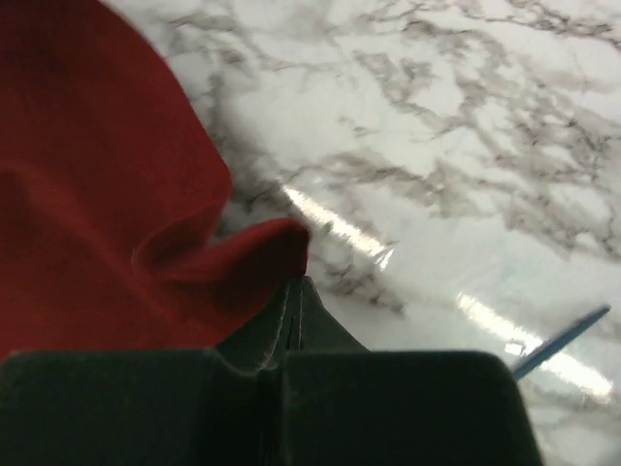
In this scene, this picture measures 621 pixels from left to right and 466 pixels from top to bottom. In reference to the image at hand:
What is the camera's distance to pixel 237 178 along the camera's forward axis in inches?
13.03

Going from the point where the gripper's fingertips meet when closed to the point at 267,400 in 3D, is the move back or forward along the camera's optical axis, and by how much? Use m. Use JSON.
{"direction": "back", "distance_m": 0.101}

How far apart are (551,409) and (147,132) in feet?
1.086

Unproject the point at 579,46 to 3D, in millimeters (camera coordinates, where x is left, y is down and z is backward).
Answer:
(-197, -140, -279)

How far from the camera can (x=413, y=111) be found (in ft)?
0.990

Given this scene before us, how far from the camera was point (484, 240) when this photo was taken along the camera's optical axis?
0.917 feet

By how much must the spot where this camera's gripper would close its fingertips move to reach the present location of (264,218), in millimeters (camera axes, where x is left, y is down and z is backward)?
(35, -33, -171)

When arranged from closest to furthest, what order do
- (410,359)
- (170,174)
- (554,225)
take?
(410,359) < (170,174) < (554,225)

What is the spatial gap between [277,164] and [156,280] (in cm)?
14.1

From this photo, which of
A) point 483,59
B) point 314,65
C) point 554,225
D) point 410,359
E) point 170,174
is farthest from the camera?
point 314,65

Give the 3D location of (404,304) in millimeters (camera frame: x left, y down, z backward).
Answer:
(-69, 52, -288)

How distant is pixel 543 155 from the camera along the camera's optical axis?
27.6 centimetres

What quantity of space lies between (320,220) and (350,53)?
0.471 feet

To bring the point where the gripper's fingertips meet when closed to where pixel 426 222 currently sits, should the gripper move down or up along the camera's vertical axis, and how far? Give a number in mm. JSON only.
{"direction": "up", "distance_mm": 29}

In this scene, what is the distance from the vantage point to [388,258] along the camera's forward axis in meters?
0.294

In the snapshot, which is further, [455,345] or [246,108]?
[246,108]

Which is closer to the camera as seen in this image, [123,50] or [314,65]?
[123,50]

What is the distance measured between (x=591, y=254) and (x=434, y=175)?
12.1 cm

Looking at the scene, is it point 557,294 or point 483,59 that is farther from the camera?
point 483,59

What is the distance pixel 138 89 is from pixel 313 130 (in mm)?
136

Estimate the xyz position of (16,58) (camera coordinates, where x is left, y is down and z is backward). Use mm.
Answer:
(205, -122, -261)

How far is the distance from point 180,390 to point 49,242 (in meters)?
0.285

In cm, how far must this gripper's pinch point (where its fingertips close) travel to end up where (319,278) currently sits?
15.7

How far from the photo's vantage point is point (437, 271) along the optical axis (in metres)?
0.285

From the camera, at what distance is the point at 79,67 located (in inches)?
10.06

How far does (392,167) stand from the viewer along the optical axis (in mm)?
301

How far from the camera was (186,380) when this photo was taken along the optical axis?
3.2 centimetres
